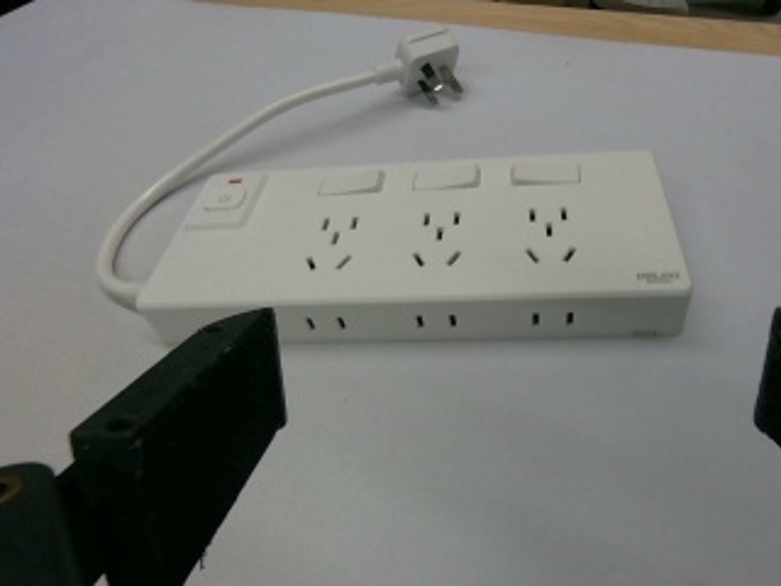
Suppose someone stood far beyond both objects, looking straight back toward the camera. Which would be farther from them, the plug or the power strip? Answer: The power strip
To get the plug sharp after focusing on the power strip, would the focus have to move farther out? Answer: Yes
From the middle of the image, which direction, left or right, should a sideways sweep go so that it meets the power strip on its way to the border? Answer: Right
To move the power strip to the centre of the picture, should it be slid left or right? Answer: Left
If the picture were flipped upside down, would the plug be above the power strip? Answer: No
